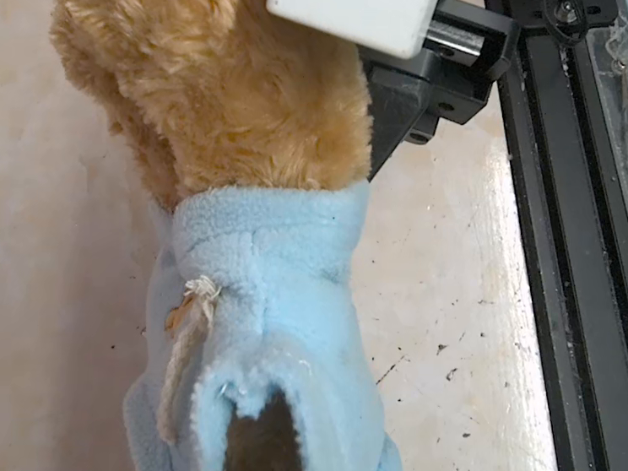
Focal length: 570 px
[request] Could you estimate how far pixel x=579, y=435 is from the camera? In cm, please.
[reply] 32.4
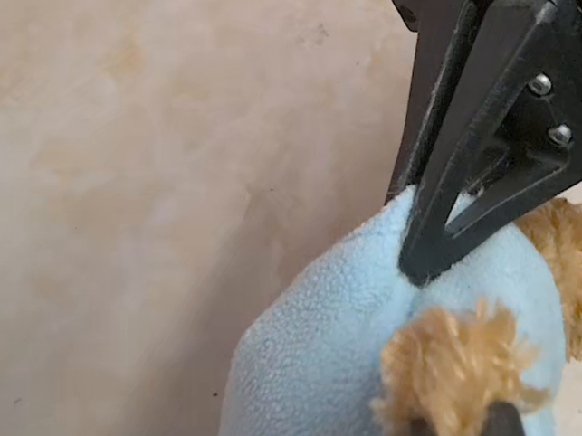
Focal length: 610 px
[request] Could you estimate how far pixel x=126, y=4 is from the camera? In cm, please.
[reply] 55.9
